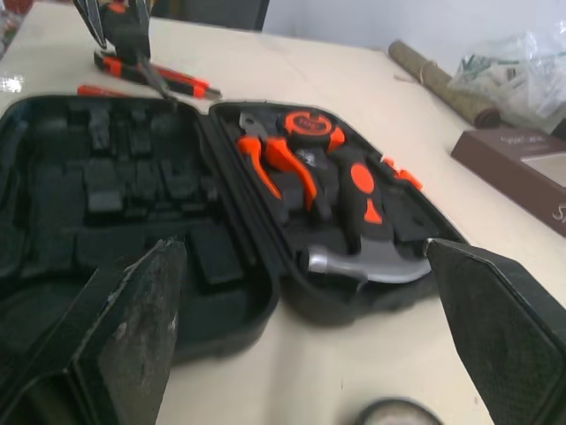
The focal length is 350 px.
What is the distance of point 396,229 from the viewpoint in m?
0.253

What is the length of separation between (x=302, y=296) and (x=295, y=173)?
0.376ft

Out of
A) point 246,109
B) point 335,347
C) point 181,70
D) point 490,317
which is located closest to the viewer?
point 490,317

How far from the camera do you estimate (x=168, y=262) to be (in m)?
0.083

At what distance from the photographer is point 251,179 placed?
255 mm

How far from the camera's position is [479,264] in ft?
0.243

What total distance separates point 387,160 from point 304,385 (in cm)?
21.9

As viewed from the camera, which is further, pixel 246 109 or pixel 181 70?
pixel 181 70

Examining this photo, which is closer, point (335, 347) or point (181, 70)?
point (335, 347)

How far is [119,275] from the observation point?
2.69 inches

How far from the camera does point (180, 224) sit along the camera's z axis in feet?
0.746

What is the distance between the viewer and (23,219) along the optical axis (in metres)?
0.202

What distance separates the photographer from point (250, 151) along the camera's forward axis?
289 mm

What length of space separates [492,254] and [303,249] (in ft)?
0.473

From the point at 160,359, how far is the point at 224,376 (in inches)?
4.38

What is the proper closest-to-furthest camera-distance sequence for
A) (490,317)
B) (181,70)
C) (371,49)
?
1. (490,317)
2. (181,70)
3. (371,49)

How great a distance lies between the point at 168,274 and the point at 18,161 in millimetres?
209

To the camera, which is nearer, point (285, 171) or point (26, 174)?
point (26, 174)

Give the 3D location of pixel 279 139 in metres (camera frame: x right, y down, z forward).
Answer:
(-0.002, -0.064, 0.321)

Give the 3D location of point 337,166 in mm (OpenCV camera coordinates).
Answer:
(48, -37, 305)

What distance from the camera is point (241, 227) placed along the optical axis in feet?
0.720

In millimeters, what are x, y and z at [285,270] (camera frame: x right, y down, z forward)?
(2, 35, 198)

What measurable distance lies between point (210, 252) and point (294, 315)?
62 mm
